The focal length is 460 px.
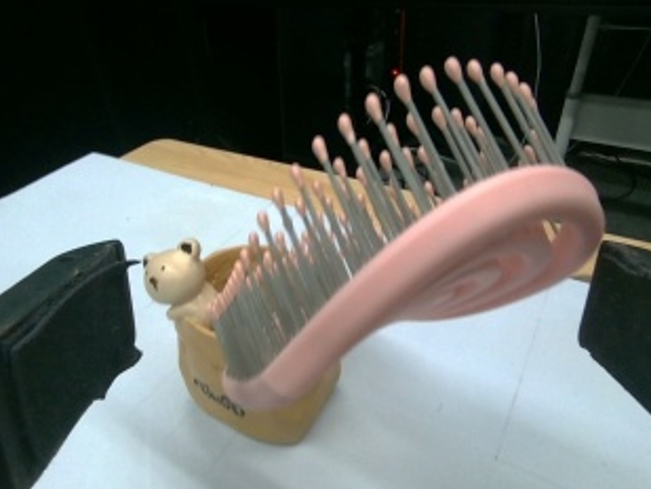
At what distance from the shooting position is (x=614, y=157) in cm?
174.3

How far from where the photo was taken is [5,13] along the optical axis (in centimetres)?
101.8

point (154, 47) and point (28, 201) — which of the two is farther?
point (154, 47)

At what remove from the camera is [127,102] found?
1.360 metres

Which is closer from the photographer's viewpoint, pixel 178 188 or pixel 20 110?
pixel 178 188

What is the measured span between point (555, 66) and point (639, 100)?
26.1 cm

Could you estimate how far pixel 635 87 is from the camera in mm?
1349

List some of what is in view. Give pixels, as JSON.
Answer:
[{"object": "pink hairbrush", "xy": [420, 277]}]

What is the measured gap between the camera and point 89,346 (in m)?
0.075

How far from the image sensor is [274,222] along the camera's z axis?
0.402m

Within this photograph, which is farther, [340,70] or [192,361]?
[340,70]

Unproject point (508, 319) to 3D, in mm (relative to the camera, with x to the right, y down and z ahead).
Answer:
(115, 47, 289)

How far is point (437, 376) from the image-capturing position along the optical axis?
25.9cm

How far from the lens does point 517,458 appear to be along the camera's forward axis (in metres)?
0.218

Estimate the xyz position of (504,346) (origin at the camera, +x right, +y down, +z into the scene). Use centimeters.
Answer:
(10.6, 6.1, 27.2)

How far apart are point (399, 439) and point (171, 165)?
429 millimetres

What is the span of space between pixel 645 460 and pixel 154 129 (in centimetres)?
150.9

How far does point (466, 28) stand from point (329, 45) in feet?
1.498
